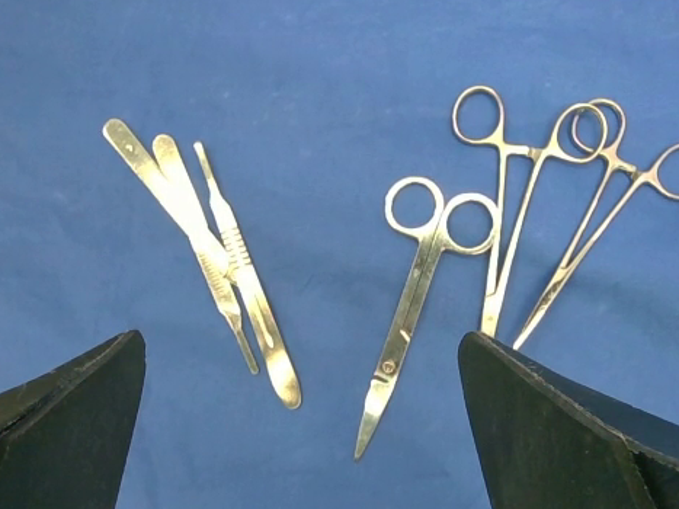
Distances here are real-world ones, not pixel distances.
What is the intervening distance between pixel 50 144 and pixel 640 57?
11.55 inches

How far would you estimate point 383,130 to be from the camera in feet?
0.920

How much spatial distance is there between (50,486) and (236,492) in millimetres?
188

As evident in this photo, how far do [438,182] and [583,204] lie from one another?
0.067 meters

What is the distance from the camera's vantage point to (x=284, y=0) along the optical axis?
29.3cm

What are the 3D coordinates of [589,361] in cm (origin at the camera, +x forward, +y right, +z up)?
(26.3, 11.3, -4.9)

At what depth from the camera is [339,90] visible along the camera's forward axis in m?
0.284

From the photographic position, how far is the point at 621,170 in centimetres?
27.2

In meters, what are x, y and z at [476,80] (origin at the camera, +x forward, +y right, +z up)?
(0.282, 0.065, 0.083)

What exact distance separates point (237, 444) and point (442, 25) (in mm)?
226

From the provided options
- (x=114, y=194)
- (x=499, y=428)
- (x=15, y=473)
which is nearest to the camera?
(x=15, y=473)

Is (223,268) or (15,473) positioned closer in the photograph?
(15,473)

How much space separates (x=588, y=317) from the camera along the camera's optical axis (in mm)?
265

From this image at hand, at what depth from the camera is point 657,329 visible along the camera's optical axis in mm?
263

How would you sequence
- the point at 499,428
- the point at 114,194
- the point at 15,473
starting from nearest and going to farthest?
the point at 15,473, the point at 499,428, the point at 114,194

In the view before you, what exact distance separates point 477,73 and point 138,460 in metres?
0.248

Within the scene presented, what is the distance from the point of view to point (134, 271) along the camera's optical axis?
277mm

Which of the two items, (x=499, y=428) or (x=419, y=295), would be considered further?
(x=419, y=295)

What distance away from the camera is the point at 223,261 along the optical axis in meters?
0.274

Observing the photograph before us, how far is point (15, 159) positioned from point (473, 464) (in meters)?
0.273

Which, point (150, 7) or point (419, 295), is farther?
point (150, 7)

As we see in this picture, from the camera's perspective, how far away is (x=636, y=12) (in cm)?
28.3

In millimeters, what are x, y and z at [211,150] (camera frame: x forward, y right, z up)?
(283, -64, 51)
